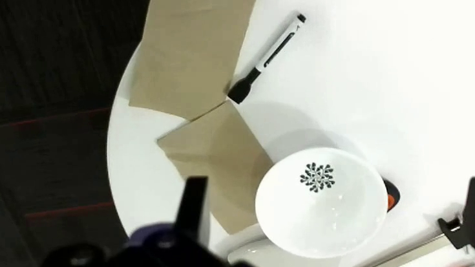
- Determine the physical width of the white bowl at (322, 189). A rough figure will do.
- 15 centimeters
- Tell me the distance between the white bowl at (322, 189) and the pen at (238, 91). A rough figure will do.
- 17 centimeters
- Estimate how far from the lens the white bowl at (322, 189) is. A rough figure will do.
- 59 centimeters
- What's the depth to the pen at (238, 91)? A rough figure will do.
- 52 centimeters
